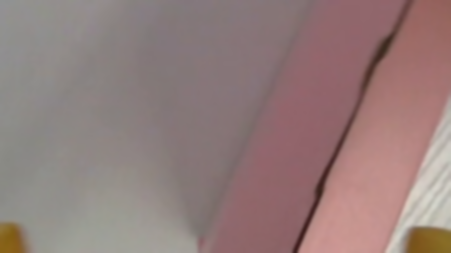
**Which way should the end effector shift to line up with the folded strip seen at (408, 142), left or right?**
Right.

